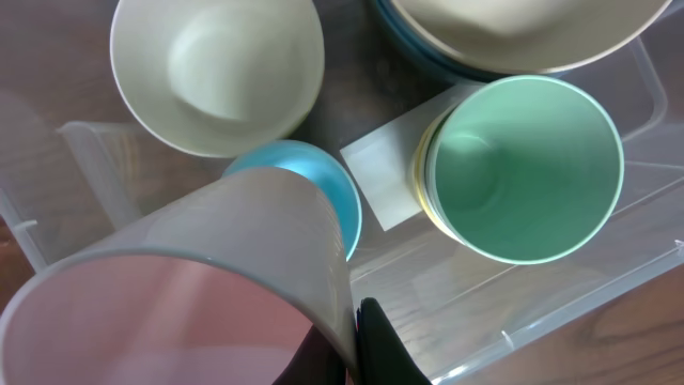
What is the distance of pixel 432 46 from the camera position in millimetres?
178

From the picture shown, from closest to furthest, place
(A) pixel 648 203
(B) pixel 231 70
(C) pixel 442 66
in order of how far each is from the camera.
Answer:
1. (C) pixel 442 66
2. (B) pixel 231 70
3. (A) pixel 648 203

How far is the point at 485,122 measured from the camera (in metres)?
0.200

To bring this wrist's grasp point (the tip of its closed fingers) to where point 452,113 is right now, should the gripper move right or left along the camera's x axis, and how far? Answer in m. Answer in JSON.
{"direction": "right", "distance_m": 0.045}

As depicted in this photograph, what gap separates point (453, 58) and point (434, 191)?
81 millimetres

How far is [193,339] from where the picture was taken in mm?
122

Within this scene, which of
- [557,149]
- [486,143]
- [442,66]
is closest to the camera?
[557,149]

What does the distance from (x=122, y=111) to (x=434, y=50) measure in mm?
232

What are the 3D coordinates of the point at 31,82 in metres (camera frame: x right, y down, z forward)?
(-0.237, -0.084, 0.260)

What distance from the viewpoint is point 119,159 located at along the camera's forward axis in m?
0.265

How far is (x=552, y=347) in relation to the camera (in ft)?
0.916

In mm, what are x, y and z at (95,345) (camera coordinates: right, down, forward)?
(-71, 44, 98)

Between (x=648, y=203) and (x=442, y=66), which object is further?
(x=648, y=203)

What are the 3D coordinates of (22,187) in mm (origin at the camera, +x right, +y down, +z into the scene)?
(-249, -4, 266)

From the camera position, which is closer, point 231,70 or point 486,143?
point 486,143

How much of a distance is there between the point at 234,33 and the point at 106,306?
0.206 metres

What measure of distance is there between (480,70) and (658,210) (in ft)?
0.707

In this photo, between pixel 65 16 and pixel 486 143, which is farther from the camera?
pixel 65 16

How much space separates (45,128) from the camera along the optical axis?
10.35 inches

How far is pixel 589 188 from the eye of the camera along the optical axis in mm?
149

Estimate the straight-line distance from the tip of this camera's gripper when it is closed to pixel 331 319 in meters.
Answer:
0.026

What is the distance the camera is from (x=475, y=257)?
27.3 cm

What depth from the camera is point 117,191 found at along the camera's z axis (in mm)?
267

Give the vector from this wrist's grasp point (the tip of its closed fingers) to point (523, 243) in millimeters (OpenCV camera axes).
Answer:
(83, -11, 64)

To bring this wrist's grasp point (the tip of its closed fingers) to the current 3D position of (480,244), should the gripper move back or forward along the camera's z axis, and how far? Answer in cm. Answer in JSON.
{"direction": "forward", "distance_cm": 6.2}

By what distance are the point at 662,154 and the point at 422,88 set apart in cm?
19.6

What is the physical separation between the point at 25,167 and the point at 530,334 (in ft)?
1.374
